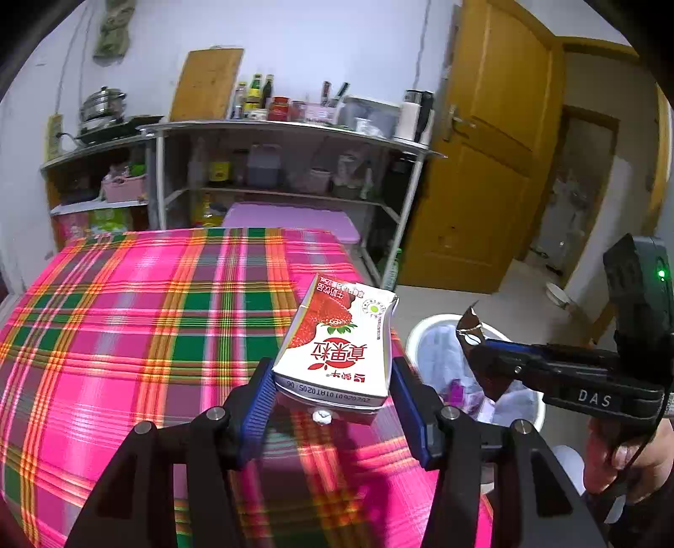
Which lies at a shorter distance from the camera: point (373, 216) or point (350, 197)? Format: JSON
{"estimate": "point (350, 197)"}
How far is point (178, 272) from me, looking through this camera in centimetres? Format: JSON
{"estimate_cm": 32.2}
What's the camera's distance to point (440, 224) in centimetres? Format: JSON
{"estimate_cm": 119.4}
